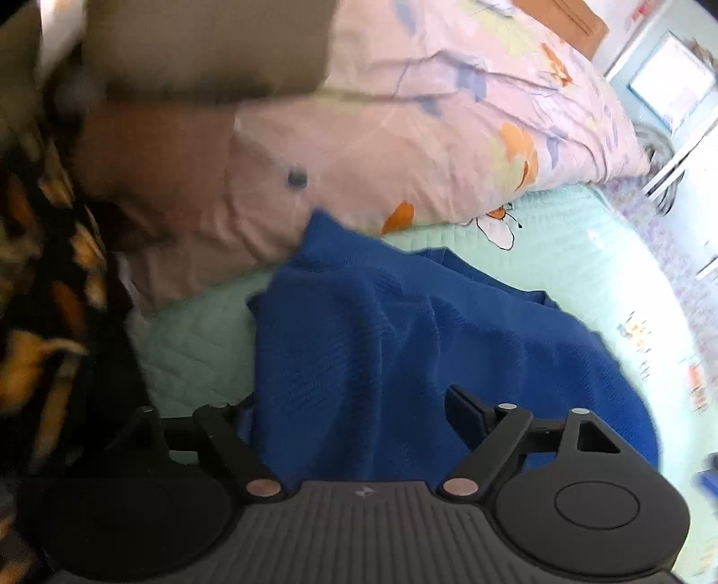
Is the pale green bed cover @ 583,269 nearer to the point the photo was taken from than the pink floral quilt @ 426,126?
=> No.
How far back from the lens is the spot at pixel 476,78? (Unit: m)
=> 0.302 metres.
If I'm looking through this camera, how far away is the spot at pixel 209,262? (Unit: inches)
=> 9.7 inches.
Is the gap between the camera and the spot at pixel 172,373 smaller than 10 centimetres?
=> No.
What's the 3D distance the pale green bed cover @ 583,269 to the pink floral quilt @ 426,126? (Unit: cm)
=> 40.0 centimetres.
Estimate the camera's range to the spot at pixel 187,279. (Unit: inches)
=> 9.5 inches.
